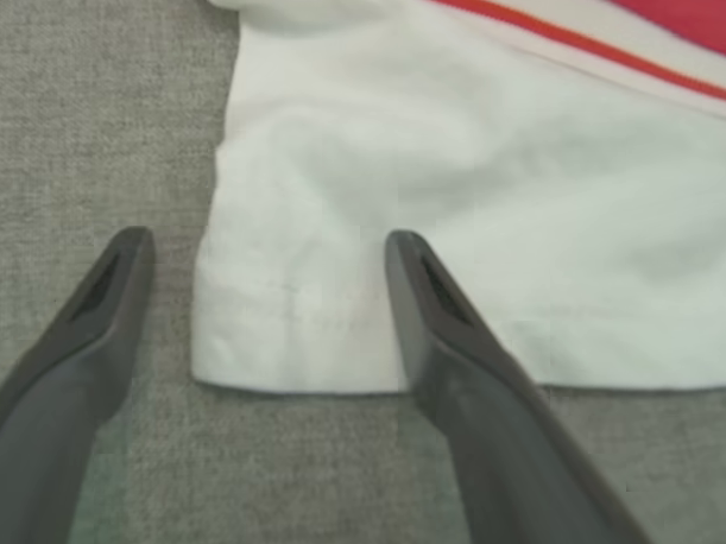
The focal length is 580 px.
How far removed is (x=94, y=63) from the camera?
107 mm

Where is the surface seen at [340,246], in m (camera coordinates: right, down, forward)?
(-0.004, -0.004, 0.100)

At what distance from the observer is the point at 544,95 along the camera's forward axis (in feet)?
0.362

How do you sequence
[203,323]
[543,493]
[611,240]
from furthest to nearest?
1. [611,240]
2. [203,323]
3. [543,493]

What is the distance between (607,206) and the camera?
114 mm

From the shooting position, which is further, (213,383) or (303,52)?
(303,52)

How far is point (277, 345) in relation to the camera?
93 mm

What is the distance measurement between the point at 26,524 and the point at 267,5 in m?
0.103

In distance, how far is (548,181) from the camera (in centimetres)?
11.2

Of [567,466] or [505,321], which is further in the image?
[505,321]

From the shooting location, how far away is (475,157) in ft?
0.345

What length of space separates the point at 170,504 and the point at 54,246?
0.047m

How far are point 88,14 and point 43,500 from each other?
0.099 meters

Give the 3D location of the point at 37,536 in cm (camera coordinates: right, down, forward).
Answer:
(-3.6, 3.0, 6.0)

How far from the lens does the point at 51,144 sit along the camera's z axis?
0.099 meters

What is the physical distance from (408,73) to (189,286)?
5.8 cm

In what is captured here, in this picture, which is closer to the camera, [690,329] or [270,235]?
[270,235]

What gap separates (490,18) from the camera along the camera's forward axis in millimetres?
128

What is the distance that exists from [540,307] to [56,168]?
88 millimetres

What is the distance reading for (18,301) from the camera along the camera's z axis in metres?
0.088

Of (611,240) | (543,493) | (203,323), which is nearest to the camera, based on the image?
(543,493)

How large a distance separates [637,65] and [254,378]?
0.107 m

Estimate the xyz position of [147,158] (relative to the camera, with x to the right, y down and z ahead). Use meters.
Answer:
(-0.040, -0.021, 0.103)
